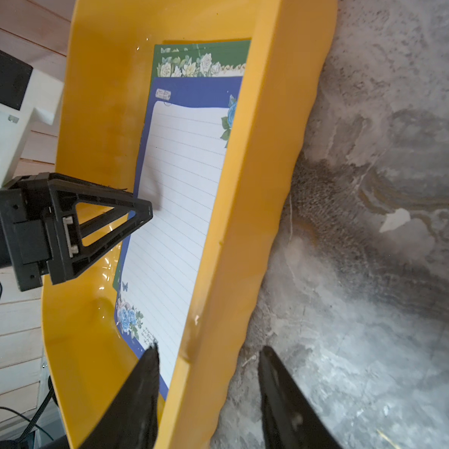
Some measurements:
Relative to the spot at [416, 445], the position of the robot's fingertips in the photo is higher.
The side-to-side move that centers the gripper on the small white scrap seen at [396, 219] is 8.1 centimeters to the right.
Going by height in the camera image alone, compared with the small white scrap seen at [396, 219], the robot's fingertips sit lower.
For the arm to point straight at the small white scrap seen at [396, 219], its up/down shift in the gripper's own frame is 3.7 centimeters up.
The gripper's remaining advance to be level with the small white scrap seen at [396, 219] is 3.8 centimeters.
